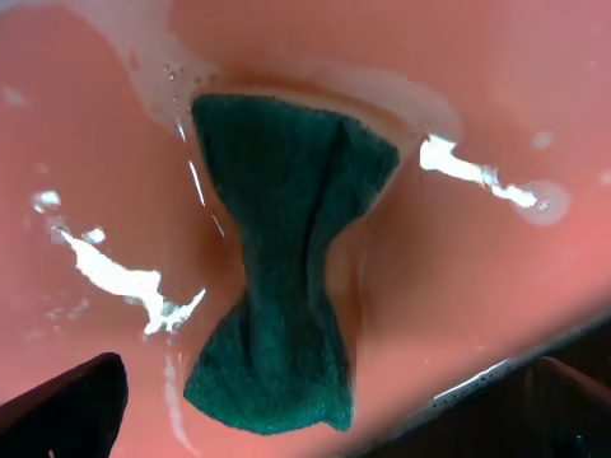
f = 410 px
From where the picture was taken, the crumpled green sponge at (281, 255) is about 9.7 cm away.
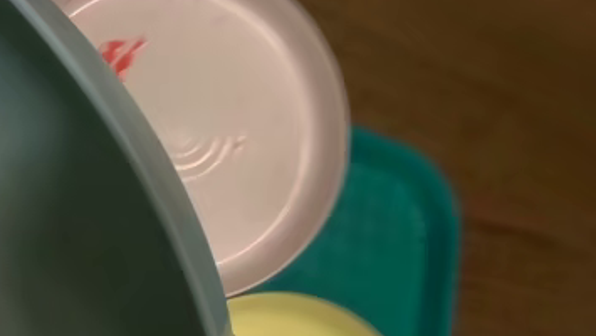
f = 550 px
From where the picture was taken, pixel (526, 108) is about 42.3 cm away.
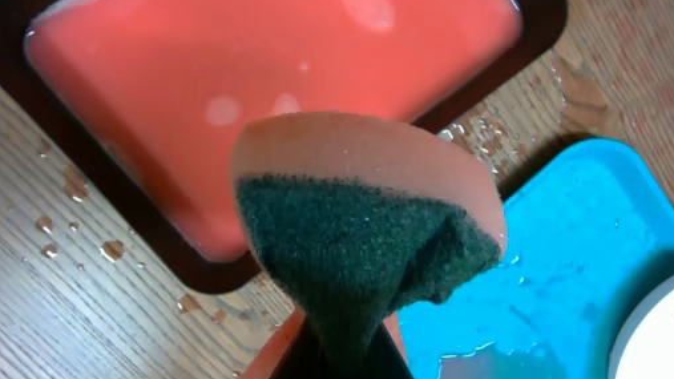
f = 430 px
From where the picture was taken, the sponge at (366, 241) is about 7.0 cm away.
